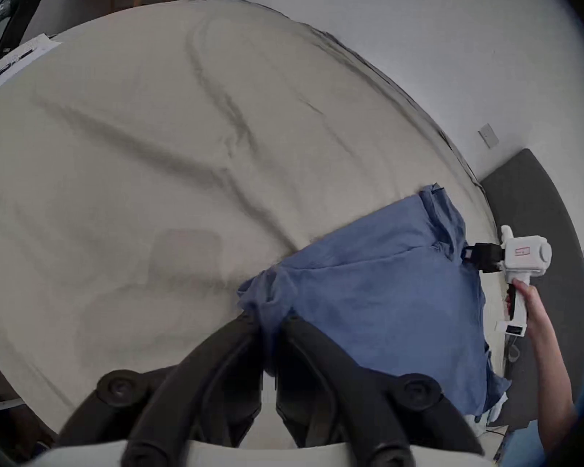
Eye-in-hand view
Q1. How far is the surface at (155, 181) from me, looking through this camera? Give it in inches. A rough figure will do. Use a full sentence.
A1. From where the picture was taken, the surface at (155, 181) is about 6 inches away.

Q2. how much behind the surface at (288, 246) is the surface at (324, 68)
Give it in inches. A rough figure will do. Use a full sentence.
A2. In this image, the surface at (324, 68) is behind the surface at (288, 246) by roughly 10 inches.

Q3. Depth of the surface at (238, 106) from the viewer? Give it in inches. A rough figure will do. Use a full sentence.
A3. The picture puts the surface at (238, 106) at a depth of 9 inches.

